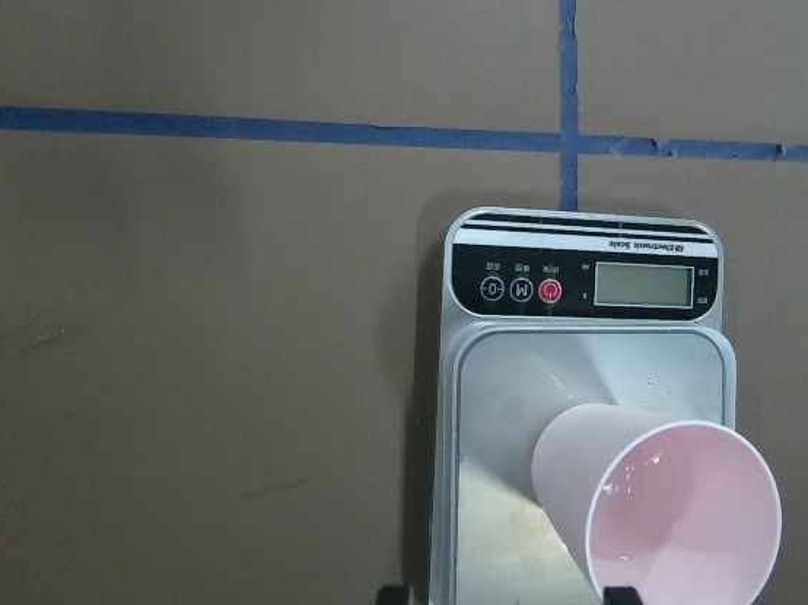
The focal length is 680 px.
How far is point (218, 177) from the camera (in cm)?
31.2
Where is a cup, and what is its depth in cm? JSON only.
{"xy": [662, 506], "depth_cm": 29.7}
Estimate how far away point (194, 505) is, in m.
0.310
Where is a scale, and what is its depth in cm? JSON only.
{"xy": [572, 309], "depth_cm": 33.3}
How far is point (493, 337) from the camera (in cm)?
31.0
